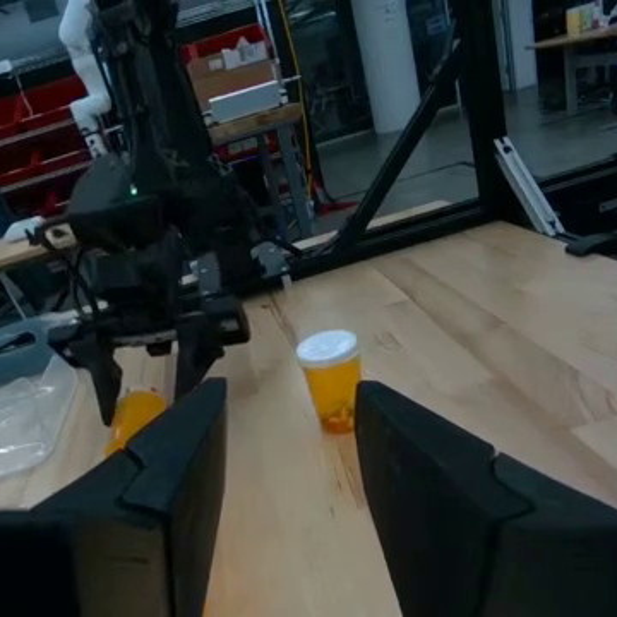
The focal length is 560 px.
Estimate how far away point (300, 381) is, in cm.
51.2
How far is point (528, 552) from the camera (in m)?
0.05
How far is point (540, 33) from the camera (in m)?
4.72
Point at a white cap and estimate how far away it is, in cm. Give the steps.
Position in the image: (328, 348)
Endpoints: (297, 356), (355, 341)
Span in pixels = √((355 - 297)² + (356 - 341)²) = 60 px
Real span ≈ 4.3 cm
Distance from the camera = focal length × real span / span in pixels = 560 × 4.3 / 60 = 40.1 cm
